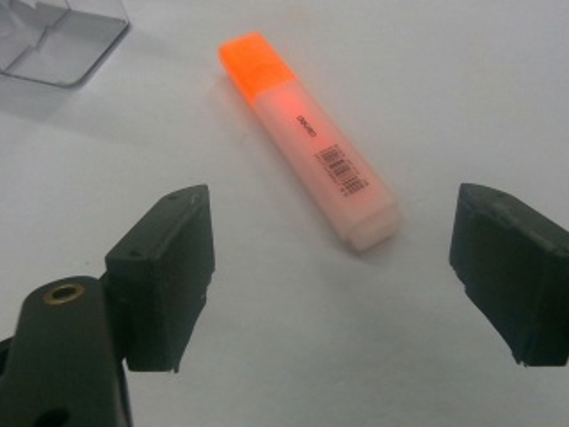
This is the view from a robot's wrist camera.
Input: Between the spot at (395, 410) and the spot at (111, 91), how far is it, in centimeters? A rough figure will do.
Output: About 19 centimeters.
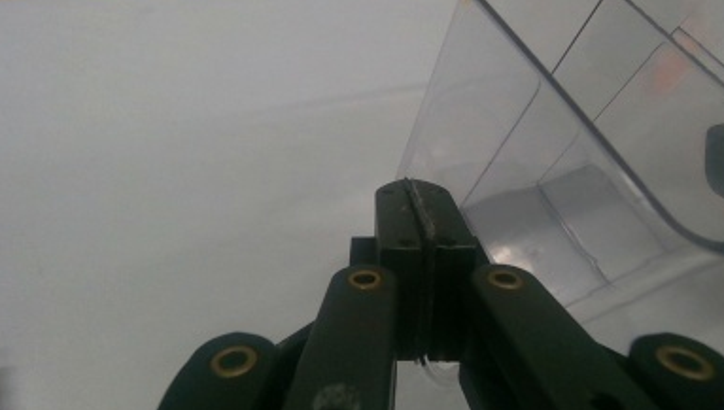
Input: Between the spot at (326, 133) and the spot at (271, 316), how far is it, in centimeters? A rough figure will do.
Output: About 9 centimeters.
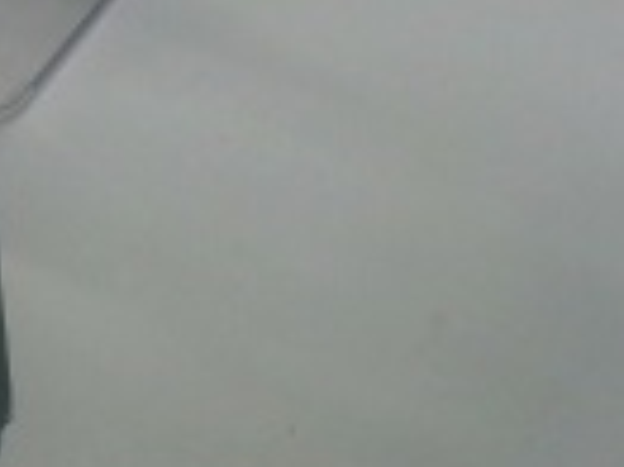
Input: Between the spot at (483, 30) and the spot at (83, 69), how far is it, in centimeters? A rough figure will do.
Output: About 8 centimeters.
